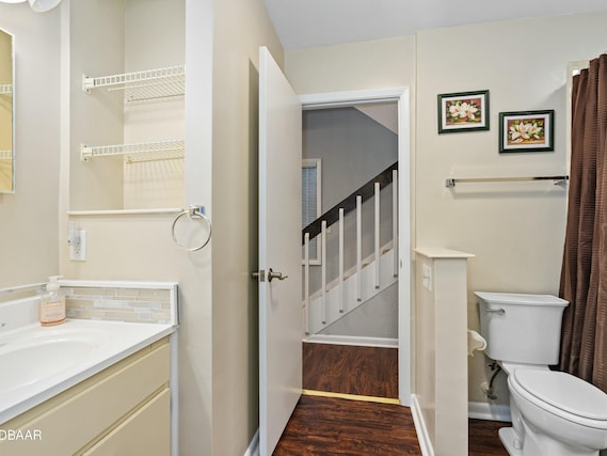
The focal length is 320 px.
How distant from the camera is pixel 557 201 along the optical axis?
1.96 metres

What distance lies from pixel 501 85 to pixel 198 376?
233cm

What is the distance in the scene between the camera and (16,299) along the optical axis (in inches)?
45.2

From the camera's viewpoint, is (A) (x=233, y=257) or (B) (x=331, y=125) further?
(B) (x=331, y=125)

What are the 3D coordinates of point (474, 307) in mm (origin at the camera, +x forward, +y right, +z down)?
(2039, 1080, 501)

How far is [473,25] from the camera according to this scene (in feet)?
6.66

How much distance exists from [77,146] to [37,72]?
304 mm

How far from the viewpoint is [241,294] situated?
1501mm

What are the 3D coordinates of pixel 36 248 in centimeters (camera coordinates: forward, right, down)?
(123, -105, 8)

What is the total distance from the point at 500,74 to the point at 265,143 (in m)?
1.61

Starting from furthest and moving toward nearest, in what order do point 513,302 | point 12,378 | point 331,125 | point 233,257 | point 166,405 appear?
point 331,125
point 513,302
point 233,257
point 166,405
point 12,378

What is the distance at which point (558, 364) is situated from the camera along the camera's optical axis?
183 centimetres

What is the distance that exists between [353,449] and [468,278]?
3.98ft

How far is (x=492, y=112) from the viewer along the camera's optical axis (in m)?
2.02

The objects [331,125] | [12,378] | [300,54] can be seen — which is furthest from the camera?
[331,125]

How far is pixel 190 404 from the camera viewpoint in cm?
120

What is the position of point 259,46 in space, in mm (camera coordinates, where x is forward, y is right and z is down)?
(1732, -241, -992)

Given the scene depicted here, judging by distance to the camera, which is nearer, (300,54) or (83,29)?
(83,29)

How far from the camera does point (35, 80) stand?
4.06 feet

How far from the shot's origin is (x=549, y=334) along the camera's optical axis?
5.89 feet

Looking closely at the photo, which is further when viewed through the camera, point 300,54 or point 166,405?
point 300,54

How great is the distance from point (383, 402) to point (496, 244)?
50.3 inches

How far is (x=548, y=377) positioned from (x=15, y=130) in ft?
8.30
